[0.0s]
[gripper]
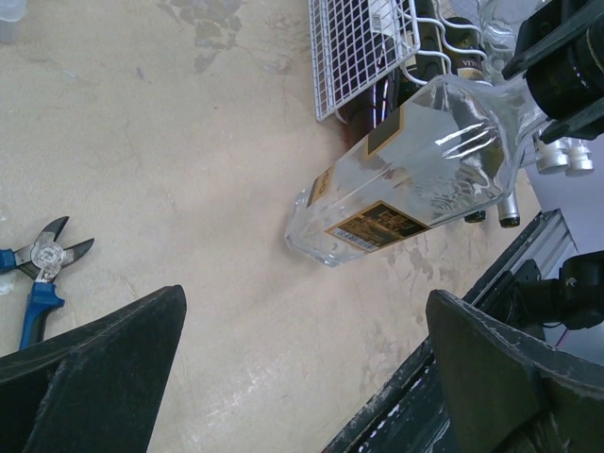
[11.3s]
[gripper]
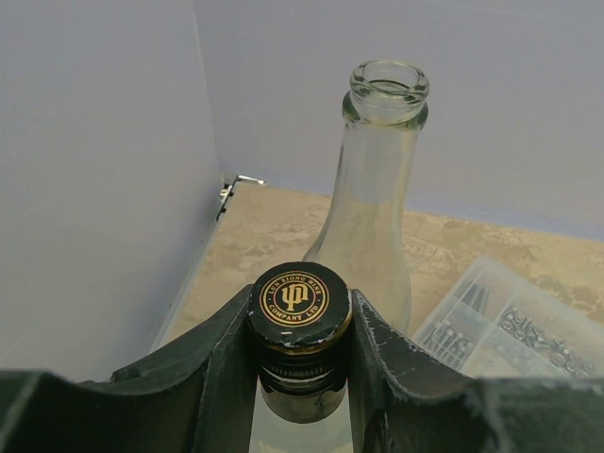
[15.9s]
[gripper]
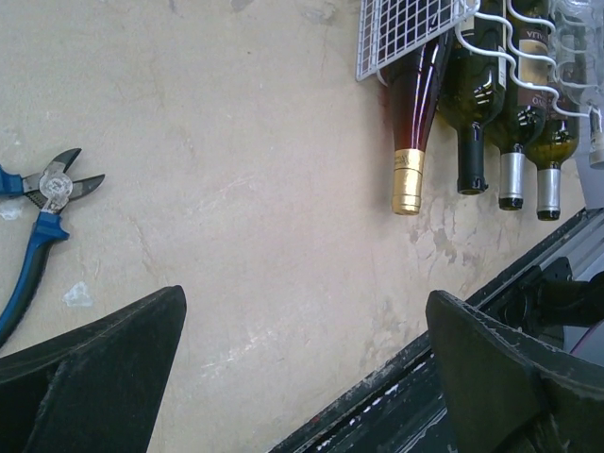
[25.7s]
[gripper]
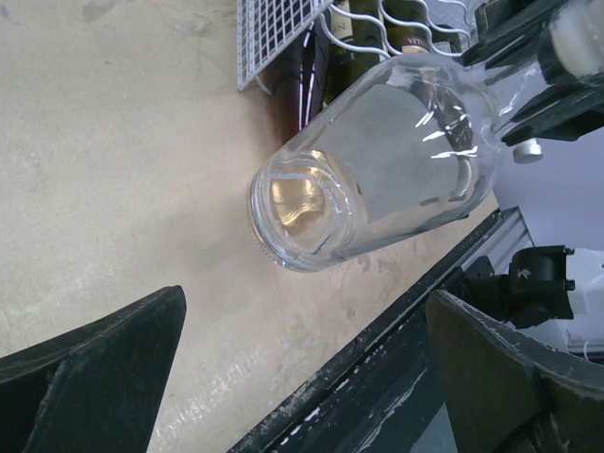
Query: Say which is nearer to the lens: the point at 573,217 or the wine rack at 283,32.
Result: wine rack at 283,32
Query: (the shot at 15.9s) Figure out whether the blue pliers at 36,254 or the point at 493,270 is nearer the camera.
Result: blue pliers at 36,254
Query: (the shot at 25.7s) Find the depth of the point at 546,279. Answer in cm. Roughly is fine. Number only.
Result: 45
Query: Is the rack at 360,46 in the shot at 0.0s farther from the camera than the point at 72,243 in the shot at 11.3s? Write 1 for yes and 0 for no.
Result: 1
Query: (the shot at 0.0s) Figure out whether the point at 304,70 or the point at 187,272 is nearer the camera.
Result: point at 187,272
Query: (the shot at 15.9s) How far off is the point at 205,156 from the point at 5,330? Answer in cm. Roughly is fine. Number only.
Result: 18
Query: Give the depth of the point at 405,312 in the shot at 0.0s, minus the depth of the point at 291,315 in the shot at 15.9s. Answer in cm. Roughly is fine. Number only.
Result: 11
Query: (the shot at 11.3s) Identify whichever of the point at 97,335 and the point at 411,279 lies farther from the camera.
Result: point at 411,279
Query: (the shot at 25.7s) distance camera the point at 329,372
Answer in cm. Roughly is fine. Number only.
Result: 41
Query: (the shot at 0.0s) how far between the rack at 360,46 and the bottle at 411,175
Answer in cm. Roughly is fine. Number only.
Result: 24
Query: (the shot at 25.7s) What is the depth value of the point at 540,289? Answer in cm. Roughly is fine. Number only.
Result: 45
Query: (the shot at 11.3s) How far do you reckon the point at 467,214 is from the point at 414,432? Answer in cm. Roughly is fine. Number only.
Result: 50
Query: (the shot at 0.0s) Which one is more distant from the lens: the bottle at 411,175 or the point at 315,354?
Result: point at 315,354
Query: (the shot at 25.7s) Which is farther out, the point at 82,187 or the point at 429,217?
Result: point at 82,187
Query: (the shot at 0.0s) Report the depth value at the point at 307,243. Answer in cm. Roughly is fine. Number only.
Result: 35
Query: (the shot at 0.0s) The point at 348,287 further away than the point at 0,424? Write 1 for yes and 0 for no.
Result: 1
